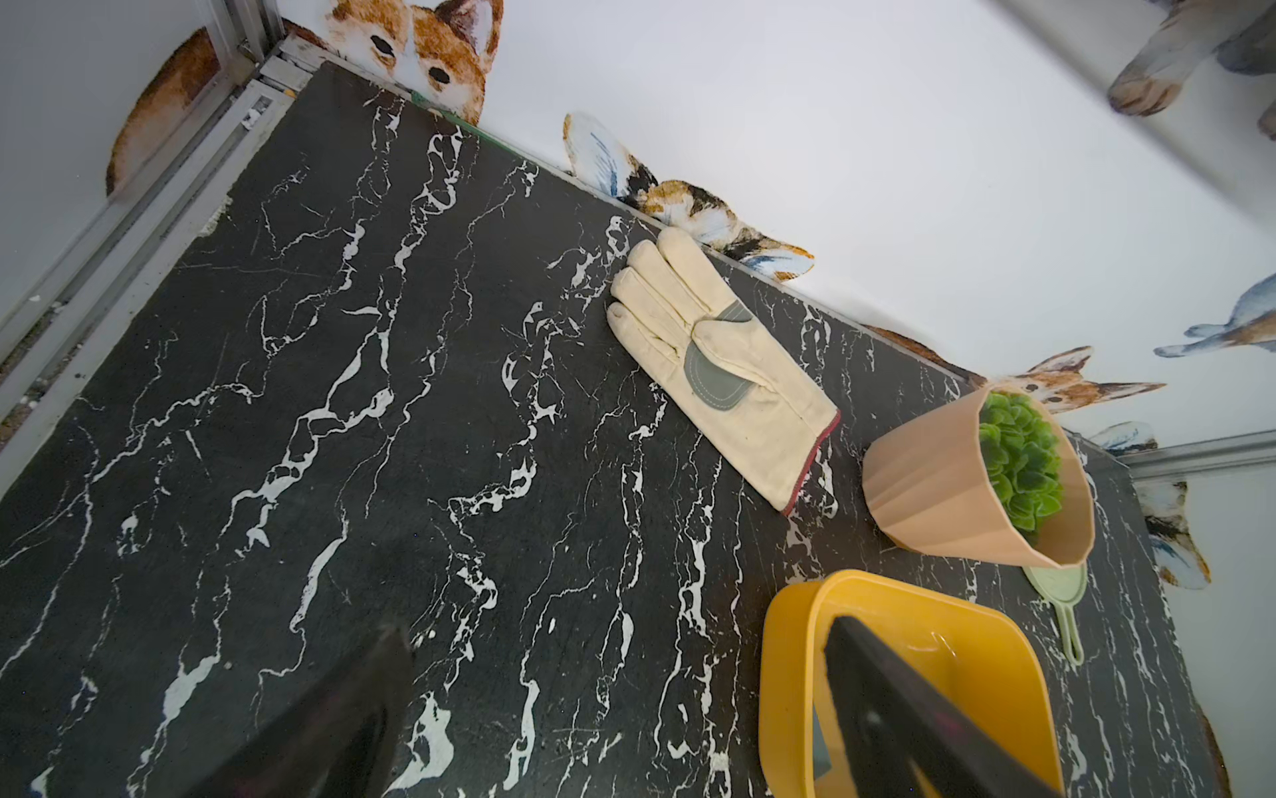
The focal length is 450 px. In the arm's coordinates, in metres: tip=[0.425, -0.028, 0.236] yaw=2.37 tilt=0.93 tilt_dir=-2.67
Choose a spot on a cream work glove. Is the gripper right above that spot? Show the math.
Cream work glove: at (693, 336)
Going straight down, the gripper lands at: (486, 606)
Error right in the picture ≈ 0.155 m
Error up in the picture ≈ 0.204 m
Picture right, in the arm's axes = (cos(yaw), sin(yaw)) = (cos(2.37), sin(2.37)) = (-0.717, 0.697)
Picture up, in the arm's axes = (-sin(yaw), cos(yaw)) = (-0.697, -0.717)
Move = error right × picture right + error up × picture up = 0.155 × (-0.717, 0.697) + 0.204 × (-0.697, -0.717) = (-0.253, -0.038) m
Target = tip + move = (0.425, -0.028) + (-0.253, -0.038) = (0.172, -0.066) m
Length of the move = √((-0.253)² + (-0.038)²) = 0.256 m
Lined up (within 0.02 m)? 0.256 ≥ 0.02, so no
